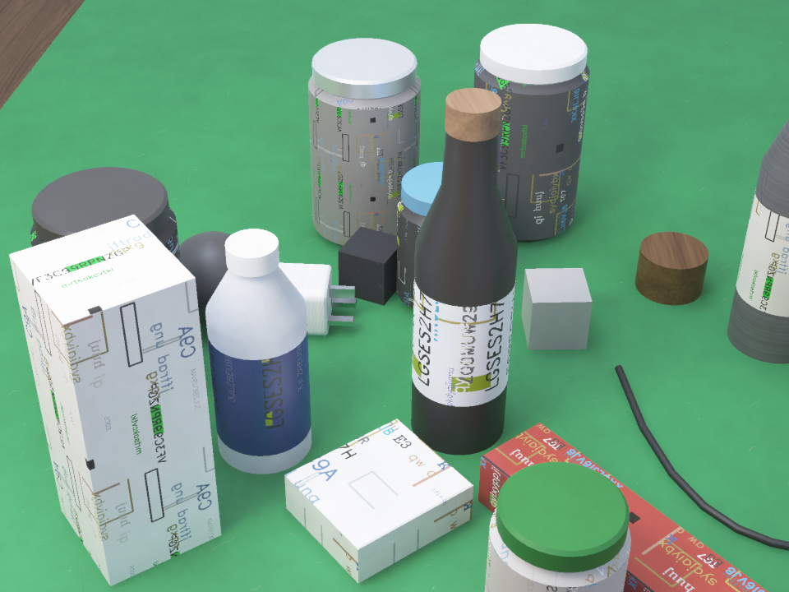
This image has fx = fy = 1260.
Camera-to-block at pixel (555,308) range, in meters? 0.85 m
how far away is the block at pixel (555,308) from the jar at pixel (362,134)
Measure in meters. 0.19 m
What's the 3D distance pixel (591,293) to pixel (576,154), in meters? 0.11 m
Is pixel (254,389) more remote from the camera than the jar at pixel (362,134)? nope
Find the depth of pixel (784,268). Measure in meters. 0.82 m
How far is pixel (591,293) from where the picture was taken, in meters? 0.93 m
